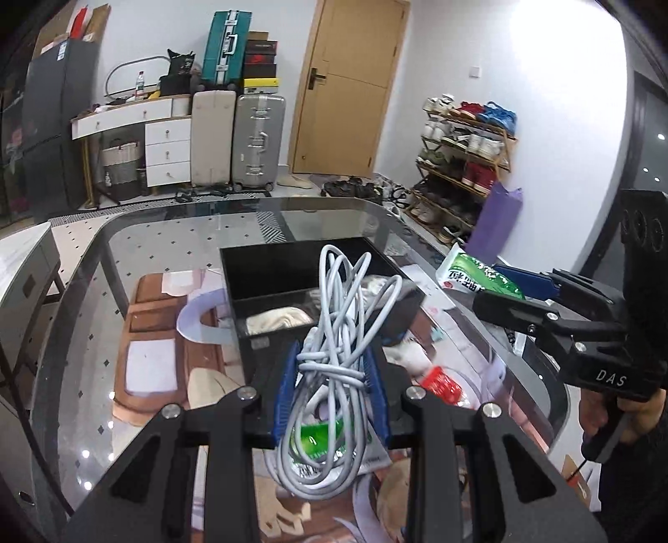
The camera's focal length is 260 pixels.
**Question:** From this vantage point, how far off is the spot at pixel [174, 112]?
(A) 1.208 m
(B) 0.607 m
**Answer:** (A)

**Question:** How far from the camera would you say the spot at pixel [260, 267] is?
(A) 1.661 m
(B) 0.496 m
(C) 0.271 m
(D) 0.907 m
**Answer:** (C)

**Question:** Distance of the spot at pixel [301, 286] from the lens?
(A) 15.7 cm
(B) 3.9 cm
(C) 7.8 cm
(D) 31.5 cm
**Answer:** (D)

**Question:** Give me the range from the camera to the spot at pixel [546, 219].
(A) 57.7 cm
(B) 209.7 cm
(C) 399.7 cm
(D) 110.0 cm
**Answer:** (D)

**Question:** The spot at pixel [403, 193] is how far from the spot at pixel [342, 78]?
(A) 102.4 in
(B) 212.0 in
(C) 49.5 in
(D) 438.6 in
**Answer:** (C)

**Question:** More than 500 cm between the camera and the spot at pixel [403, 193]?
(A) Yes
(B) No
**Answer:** (B)

